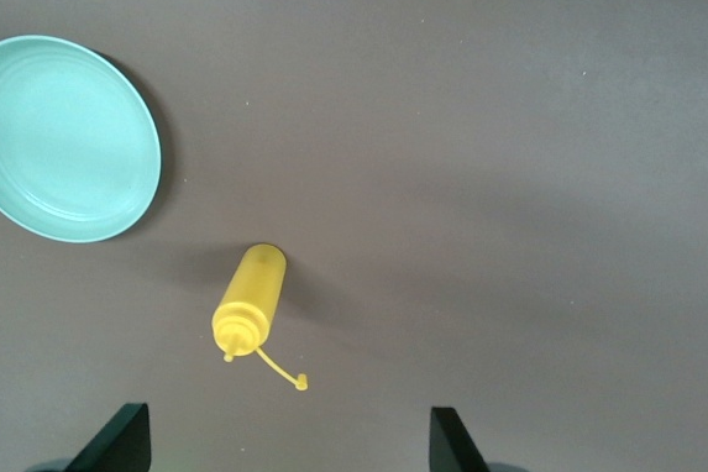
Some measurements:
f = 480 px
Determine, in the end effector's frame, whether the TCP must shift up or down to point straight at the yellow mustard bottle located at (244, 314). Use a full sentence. In the gripper's own frame, the vertical direction toward the yellow mustard bottle located at (244, 314) is down.
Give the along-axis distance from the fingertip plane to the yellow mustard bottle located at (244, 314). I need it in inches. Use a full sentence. The axial distance from the jaws to the yellow mustard bottle located at (244, 314) is 8.8 in.
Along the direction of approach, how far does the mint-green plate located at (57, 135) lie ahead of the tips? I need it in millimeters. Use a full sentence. The forward offset of the mint-green plate located at (57, 135) from the gripper's fingertips along the tool axis is 329 mm.
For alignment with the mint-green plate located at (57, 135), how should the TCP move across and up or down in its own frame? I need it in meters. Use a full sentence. To center the mint-green plate located at (57, 135) on the tool axis, the gripper moves 0.253 m left and 0.131 m up.
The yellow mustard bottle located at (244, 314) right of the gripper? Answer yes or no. no
